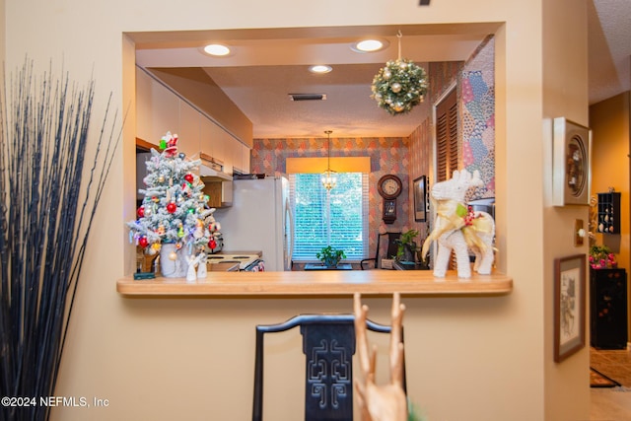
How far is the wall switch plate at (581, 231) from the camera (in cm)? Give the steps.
Opposite edges: (580, 218), (580, 246)
True size ~ 12.4 cm
Size in pixels = 246 - 218 = 28 px
Focal length ~ 390 px
Distance from the camera = focal length * true size / size in pixels = 390 * 12.4 / 28 = 172.7 cm
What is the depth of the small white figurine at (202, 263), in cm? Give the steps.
Opposite edges: (202, 252), (202, 278)
True size ~ 10.9 cm
Size in pixels = 278 - 252 = 26 px
Distance from the camera = focal length * true size / size in pixels = 390 * 10.9 / 26 = 163.5 cm
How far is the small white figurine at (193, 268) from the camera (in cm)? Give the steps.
Opposite edges: (194, 255), (190, 281)
True size ~ 10.6 cm
Size in pixels = sqrt((194 - 190)**2 + (281 - 255)**2) = 26 px
Distance from the camera = focal length * true size / size in pixels = 390 * 10.6 / 26 = 159.0 cm
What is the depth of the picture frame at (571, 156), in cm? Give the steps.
Opposite edges: (563, 117), (563, 206)
True size ~ 36.2 cm
Size in pixels = 206 - 117 = 89 px
Distance from the camera = focal length * true size / size in pixels = 390 * 36.2 / 89 = 158.6 cm
